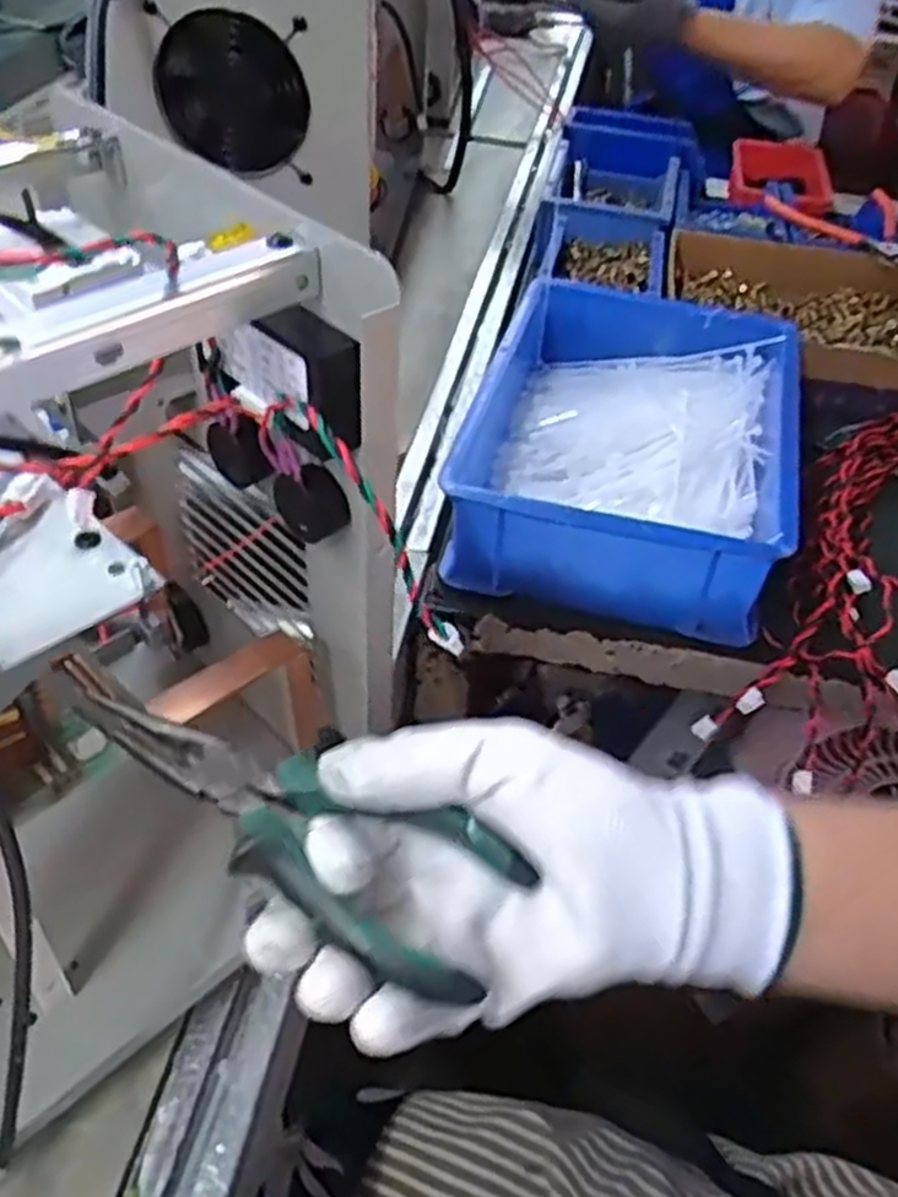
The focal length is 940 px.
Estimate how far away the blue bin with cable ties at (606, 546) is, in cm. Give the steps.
Opposite edges: (448, 456), (800, 531)
Actual size ~ 25.1 cm
Size in pixels = sqrt((800 - 448)**2 + (531 - 456)**2) = 360 px
Distance from the camera = focal length * actual size / size in pixels = 940 * 25.1 / 360 = 65.5 cm
